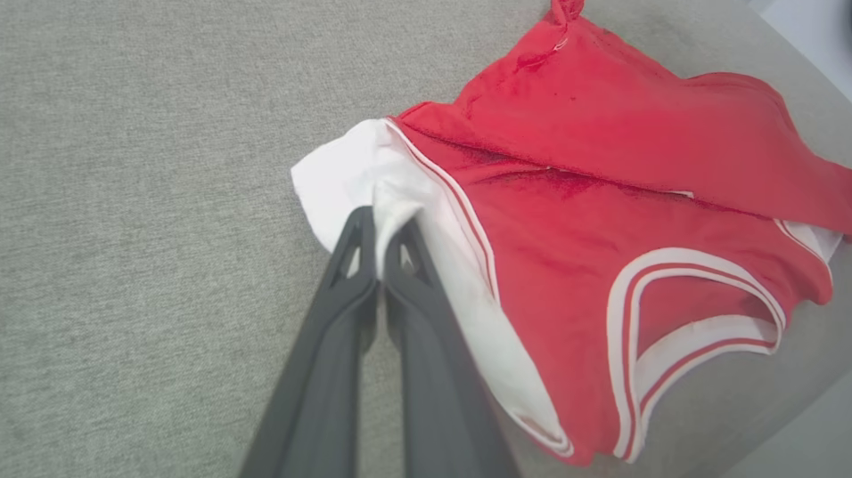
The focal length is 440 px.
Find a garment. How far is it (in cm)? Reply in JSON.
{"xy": [607, 183], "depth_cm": 27.5}
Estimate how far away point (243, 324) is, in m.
0.184
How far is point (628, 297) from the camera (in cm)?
23.6
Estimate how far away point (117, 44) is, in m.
0.244
